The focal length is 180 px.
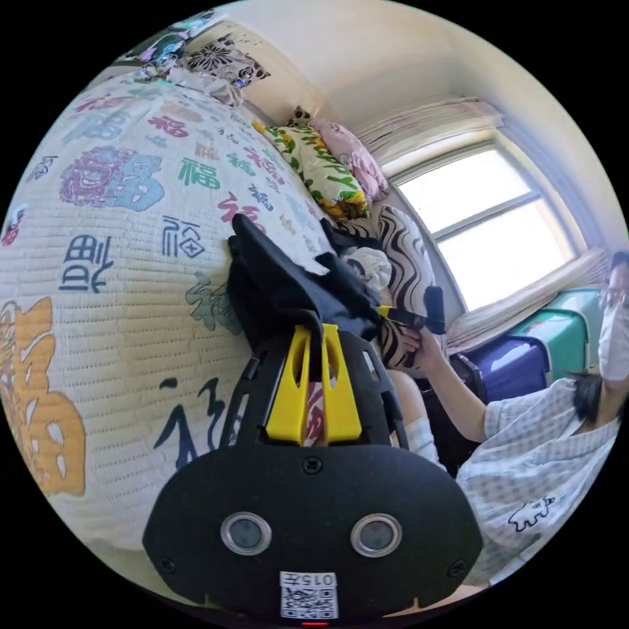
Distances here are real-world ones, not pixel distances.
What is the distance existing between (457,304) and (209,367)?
1.461 meters

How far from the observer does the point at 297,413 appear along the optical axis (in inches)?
2.68

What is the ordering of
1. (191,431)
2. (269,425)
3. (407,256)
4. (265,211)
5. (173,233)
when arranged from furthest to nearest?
1. (407,256)
2. (265,211)
3. (173,233)
4. (191,431)
5. (269,425)

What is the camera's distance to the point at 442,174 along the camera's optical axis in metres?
1.283

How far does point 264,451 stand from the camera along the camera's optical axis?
4.9 centimetres

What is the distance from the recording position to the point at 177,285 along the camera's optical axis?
171 mm

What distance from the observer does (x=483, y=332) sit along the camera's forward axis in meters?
0.867

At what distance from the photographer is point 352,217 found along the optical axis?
1.208 metres

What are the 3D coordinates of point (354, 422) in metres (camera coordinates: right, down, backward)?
(0.014, 0.039, -0.064)

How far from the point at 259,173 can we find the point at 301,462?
26.95 inches

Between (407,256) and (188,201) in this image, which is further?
(407,256)

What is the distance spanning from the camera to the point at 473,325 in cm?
92.0

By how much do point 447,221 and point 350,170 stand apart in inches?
41.30

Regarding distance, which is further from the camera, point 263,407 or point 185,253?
point 185,253

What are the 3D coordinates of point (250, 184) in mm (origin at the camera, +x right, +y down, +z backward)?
(-179, -355, -386)

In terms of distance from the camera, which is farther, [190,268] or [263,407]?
[190,268]

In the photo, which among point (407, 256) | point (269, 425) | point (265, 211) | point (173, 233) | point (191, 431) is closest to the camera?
point (269, 425)

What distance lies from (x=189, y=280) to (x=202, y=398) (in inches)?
5.31

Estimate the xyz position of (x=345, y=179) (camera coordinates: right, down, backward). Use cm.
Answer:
(16.4, -87.1, -93.6)

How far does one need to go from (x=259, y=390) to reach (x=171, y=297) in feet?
0.547

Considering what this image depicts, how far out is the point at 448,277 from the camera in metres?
1.139

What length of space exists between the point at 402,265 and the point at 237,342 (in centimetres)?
83.0

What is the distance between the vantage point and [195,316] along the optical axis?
180 mm
